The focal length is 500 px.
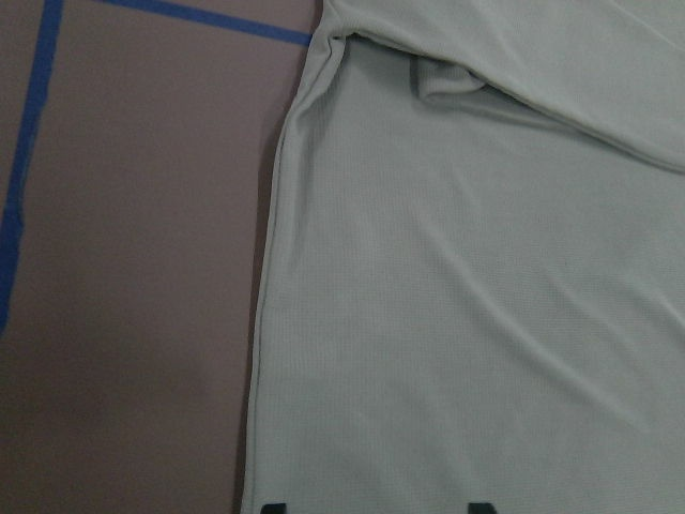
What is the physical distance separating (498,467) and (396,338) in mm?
98

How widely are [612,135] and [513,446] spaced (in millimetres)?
252

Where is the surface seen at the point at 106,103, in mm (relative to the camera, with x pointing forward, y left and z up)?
(270, 129, 85)

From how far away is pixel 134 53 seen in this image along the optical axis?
0.283 meters

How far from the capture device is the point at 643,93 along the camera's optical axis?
0.423 meters

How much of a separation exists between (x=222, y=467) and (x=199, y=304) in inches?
3.23

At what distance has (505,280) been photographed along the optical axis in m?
0.330

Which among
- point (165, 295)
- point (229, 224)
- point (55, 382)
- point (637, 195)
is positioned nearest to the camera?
point (55, 382)

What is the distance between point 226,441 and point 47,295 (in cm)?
11.2

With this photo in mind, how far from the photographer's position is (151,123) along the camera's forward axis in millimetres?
276

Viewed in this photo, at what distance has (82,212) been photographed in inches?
9.94

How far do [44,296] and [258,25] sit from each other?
0.203 m

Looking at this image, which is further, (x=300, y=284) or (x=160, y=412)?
(x=300, y=284)

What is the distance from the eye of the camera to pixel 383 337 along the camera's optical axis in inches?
11.48

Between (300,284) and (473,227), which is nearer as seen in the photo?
(300,284)

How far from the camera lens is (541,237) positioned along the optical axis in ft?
1.142

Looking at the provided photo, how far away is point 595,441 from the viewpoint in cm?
32.4

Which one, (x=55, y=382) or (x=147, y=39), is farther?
(x=147, y=39)

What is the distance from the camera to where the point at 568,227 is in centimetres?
35.9

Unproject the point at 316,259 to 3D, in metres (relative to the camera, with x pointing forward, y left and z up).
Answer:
(0.289, 0.016, 0.000)

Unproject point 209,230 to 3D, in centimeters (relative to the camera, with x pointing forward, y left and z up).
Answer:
(27.2, 7.3, 1.6)

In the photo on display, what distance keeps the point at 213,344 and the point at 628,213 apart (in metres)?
0.324

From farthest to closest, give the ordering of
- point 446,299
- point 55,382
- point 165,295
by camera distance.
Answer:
point 446,299 > point 165,295 > point 55,382
